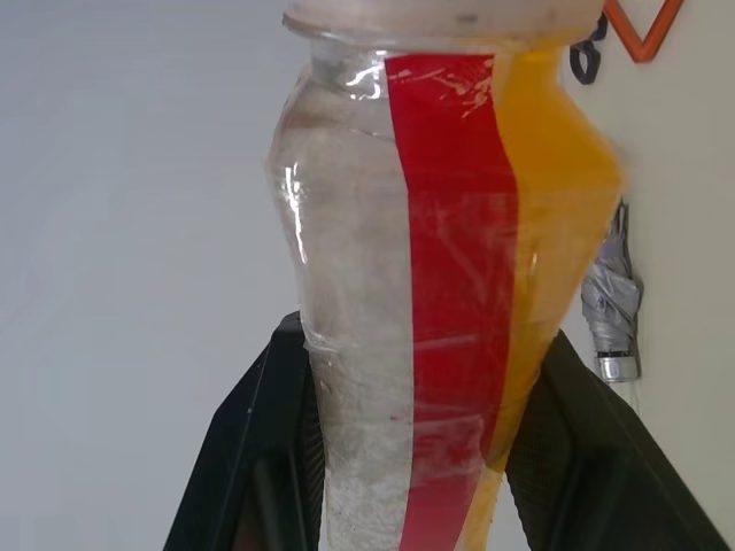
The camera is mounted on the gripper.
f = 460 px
Distance of point (x=633, y=333) from the lens (meters)?

0.44 m.

So how far away from us is point (x=320, y=346) in this picture (meters)?

0.07 m.

Report the depth value at point (x=504, y=401). [meters]

0.07 m.

Check if point (x=458, y=425) is closer to camera than point (x=658, y=319). Write 1 for yes and 0 for no.

1

